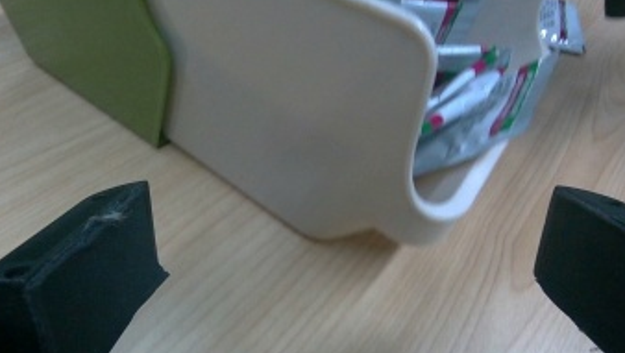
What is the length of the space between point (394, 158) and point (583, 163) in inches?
6.56

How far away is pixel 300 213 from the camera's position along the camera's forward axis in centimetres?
16.9

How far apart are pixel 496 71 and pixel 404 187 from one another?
78 mm

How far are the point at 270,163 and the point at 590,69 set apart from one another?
10.18 inches

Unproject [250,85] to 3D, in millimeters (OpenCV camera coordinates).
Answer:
(-21, -31, 137)

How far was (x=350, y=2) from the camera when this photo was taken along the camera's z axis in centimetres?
9.5

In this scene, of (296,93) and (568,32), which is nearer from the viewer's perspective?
(296,93)

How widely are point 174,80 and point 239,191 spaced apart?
0.060 m

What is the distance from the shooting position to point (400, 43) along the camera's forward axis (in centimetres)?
9.3

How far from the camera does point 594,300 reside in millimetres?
72

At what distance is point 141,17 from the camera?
14.1cm

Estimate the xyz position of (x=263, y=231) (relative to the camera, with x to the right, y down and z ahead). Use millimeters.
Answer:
(-22, 25, 181)

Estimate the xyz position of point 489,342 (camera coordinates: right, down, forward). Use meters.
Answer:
(0.069, 0.065, 0.154)

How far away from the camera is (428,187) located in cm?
14.1

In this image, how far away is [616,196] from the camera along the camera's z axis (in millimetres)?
209

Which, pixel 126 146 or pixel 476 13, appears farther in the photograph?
pixel 126 146

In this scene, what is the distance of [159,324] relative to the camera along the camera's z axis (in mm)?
150

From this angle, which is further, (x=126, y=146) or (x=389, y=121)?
(x=126, y=146)

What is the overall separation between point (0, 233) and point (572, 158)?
28.9 centimetres

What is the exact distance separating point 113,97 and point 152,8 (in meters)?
0.075

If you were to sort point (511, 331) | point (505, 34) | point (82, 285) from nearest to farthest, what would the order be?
point (82, 285) → point (511, 331) → point (505, 34)

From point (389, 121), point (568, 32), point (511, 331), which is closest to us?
point (389, 121)

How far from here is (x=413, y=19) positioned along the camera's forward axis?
90 mm
